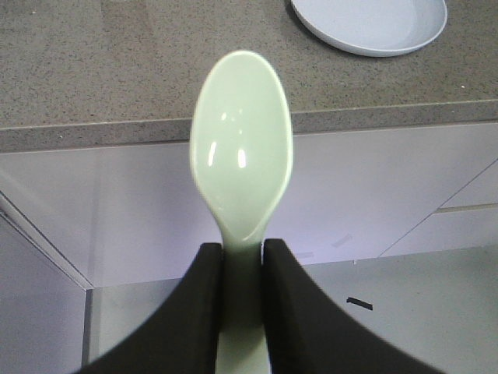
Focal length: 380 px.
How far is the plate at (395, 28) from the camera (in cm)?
50.7
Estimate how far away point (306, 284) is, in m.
0.090
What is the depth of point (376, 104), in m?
0.473
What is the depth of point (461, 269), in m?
1.270
